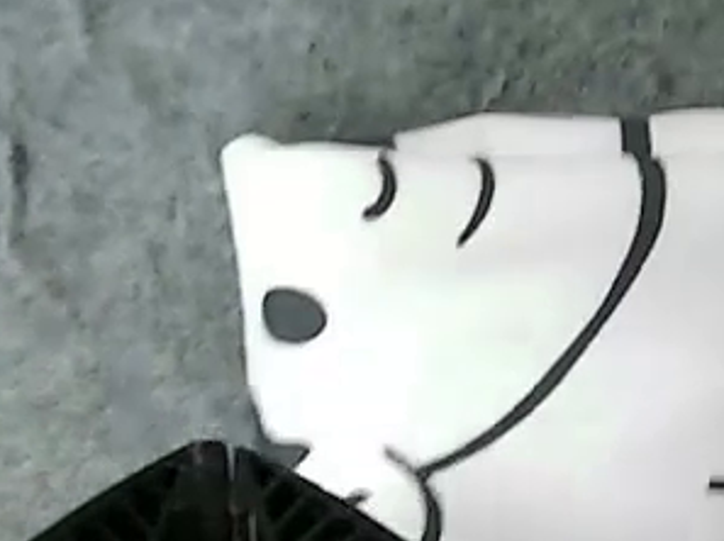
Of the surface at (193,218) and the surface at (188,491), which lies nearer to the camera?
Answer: surface at (188,491)
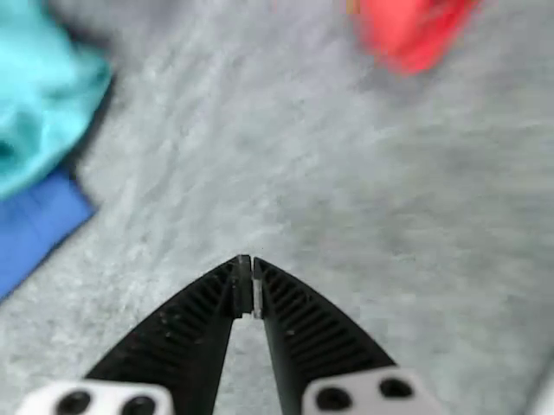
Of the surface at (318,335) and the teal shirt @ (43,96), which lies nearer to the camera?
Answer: surface at (318,335)
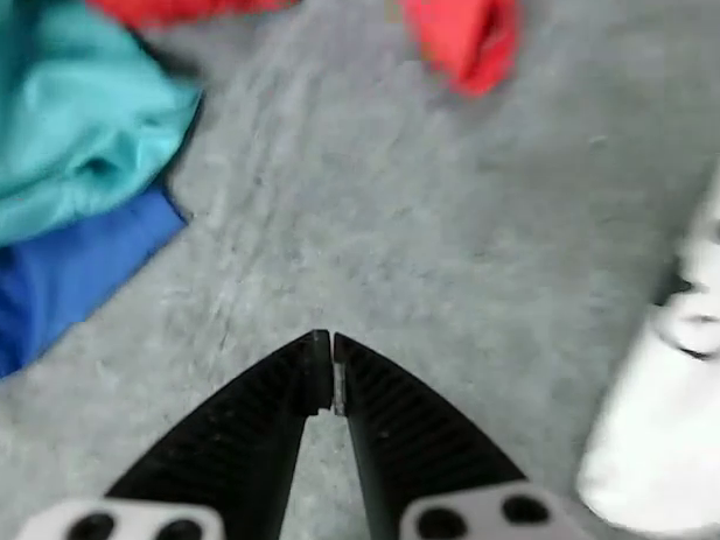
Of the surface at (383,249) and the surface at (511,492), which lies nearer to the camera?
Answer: surface at (511,492)
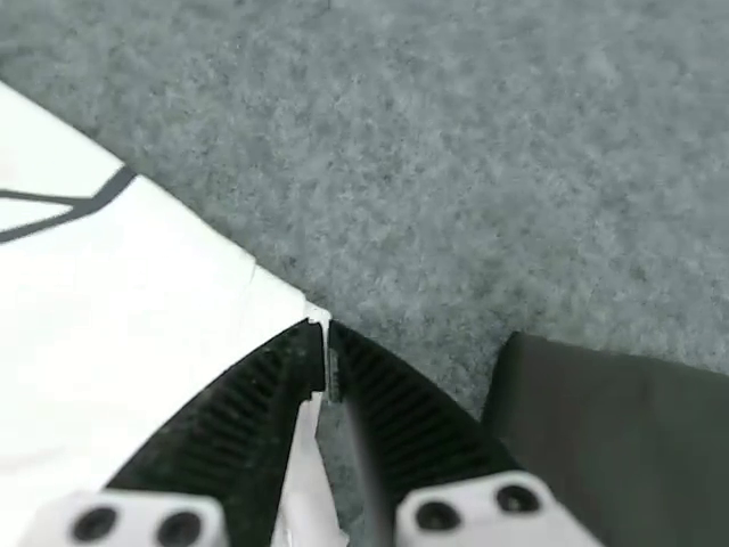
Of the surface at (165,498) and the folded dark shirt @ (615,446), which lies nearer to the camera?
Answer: surface at (165,498)
